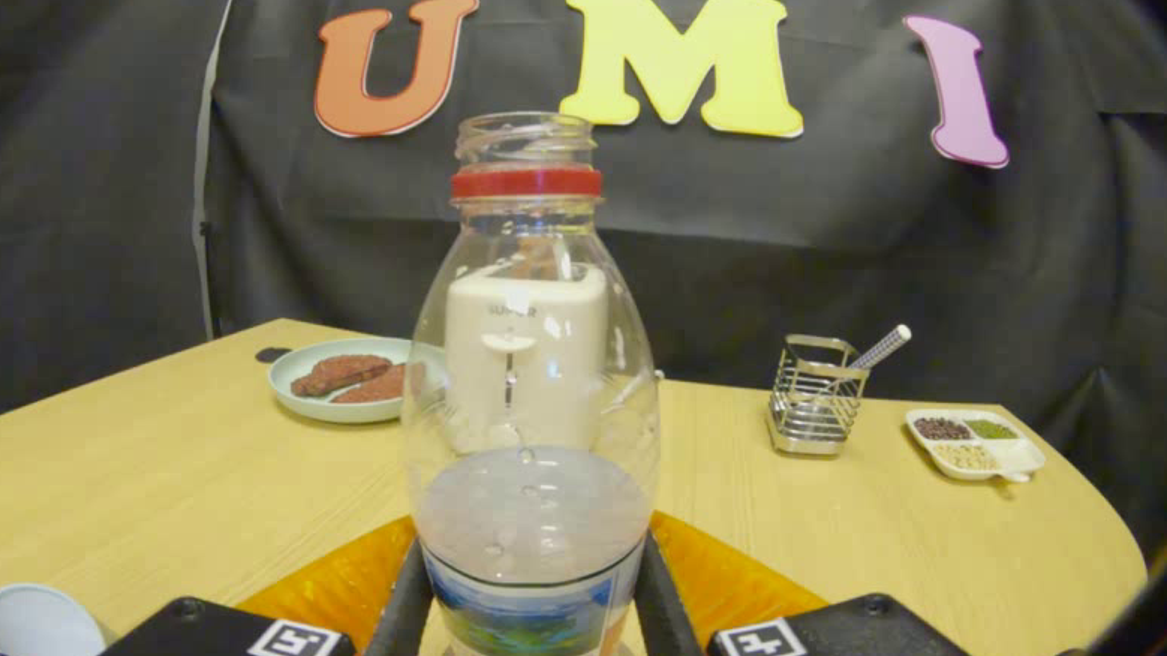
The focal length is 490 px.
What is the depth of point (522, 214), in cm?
10.0
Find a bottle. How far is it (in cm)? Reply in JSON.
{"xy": [534, 375], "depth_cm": 9.6}
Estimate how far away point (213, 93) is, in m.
0.82
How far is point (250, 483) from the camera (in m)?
0.32
